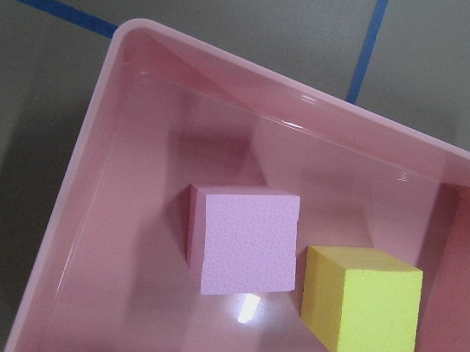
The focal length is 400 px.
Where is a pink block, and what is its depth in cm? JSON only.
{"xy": [241, 247], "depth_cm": 24.7}
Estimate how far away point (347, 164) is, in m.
0.334
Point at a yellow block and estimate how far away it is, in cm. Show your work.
Location: (361, 296)
Opposite edges: (303, 297), (418, 304)
Span in the image = sqrt((418 - 303)**2 + (304 - 297)**2) = 115 px
Real span ~ 8.5 cm
Distance = focal length * real span / span in the image = 400 * 8.5 / 115 = 29.6 cm
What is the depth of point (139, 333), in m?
0.297
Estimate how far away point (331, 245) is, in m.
0.334
